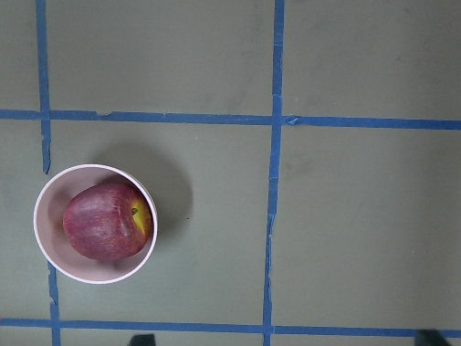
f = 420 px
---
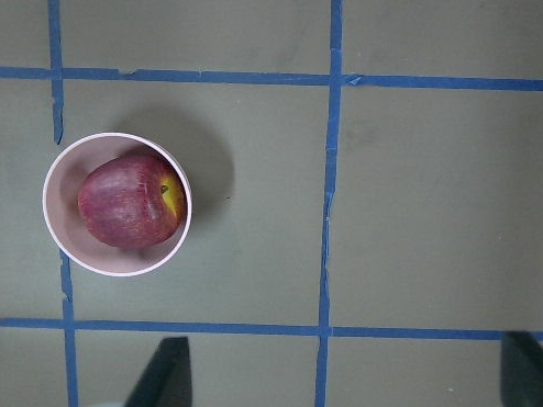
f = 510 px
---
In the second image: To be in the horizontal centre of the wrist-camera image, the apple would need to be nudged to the right.
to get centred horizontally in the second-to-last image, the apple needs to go right.
